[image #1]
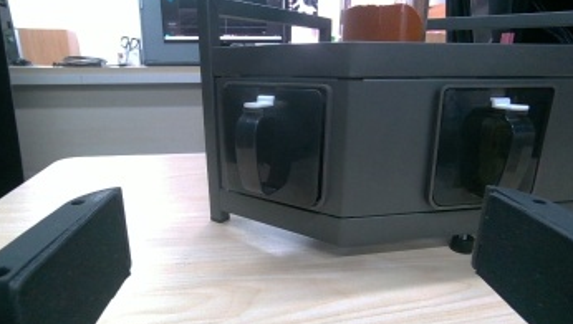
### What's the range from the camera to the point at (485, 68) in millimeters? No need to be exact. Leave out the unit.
223

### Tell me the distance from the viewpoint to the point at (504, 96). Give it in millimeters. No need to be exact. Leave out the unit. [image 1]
227

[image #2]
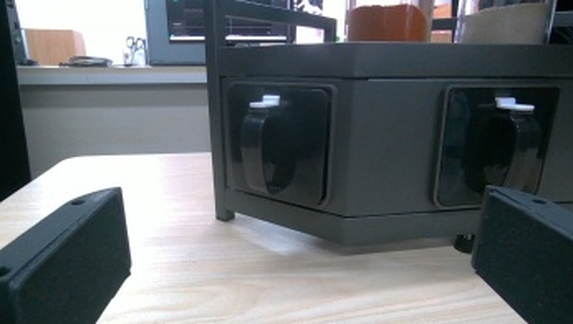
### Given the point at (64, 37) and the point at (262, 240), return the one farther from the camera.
point at (64, 37)

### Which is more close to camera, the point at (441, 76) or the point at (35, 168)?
point at (441, 76)

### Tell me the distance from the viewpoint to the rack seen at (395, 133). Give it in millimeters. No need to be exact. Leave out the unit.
214

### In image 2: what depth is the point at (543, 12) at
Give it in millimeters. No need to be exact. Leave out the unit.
264

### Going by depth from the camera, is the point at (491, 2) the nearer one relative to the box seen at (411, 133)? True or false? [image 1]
false

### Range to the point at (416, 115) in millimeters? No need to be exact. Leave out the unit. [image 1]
215

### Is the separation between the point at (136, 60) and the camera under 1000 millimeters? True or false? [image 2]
false

